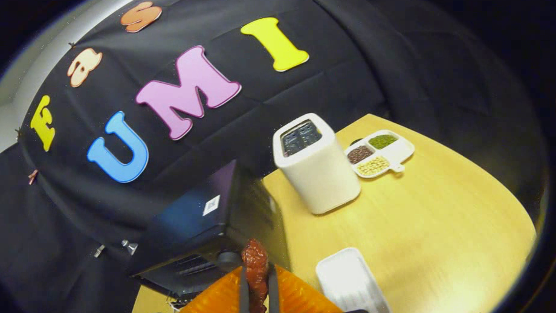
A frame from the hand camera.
1. Distance from the dark toaster oven located at x=202, y=228 to the point at x=330, y=92 in millimeters?
757 mm
2. If I'm looking through this camera, how far away is the dark toaster oven located at x=202, y=228 in millimeters?
246 mm
3. camera to the point at x=222, y=191 longer than camera to the point at x=100, y=186? Write 1 for yes and 0 for no.
0
4. Is the point at x=225, y=179 or the point at x=241, y=86 the nearer one?
the point at x=225, y=179
5. How far away from the viewer does the point at x=330, y=92 sit in millimeters?
776 mm
6. Estimate how far the point at x=222, y=191 lies from the point at x=225, y=179 in the physical scene. Give it in millimeters.
45 mm
7. Where along the depth axis is the point at x=101, y=251, counting from the camera in millimeters?
691 mm
